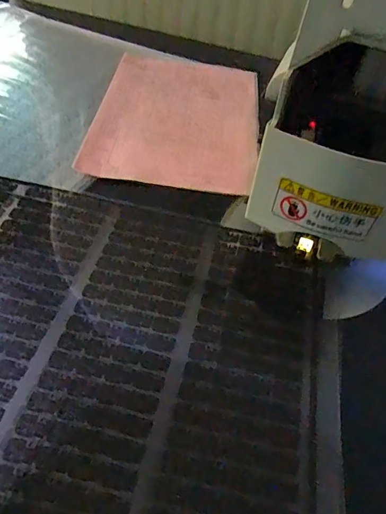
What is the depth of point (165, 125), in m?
0.525
